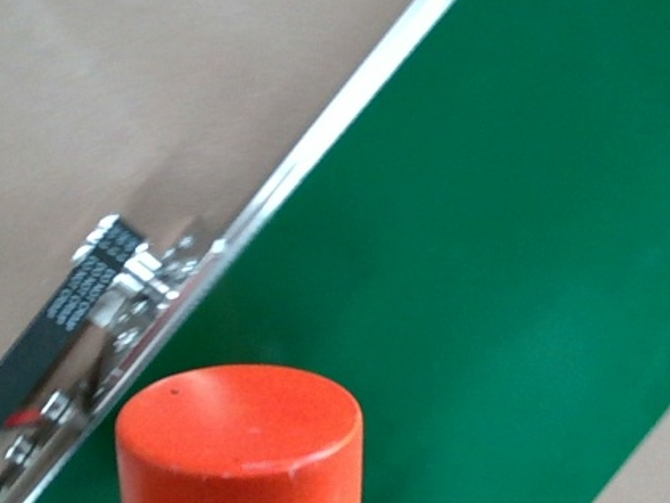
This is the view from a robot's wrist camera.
**Verify: pixel <226, 61> has smaller depth from the camera than pixel <110, 495>. Write 1 for yes and 0 for no.**
0

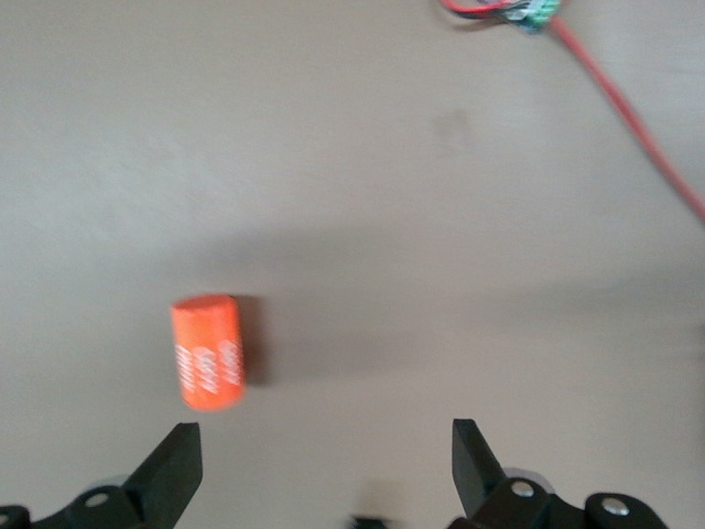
**Verify: pixel <678, 302> has smaller depth from the camera than pixel <20, 155>. Write 1 for yes and 0 for no.**
1

